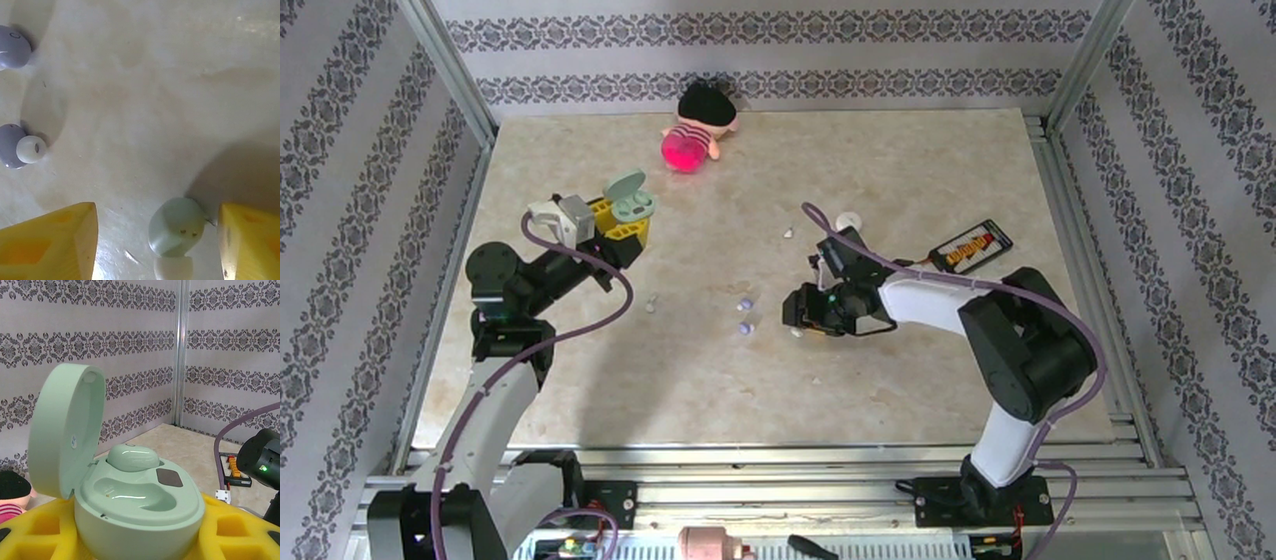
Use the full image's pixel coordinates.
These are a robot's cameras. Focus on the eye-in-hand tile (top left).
How far from the camera would you say the mint earbud at <175, 225> is?
Answer: 94 mm
I need the width of the mint earbud at <175, 225>.
Answer: 21 mm
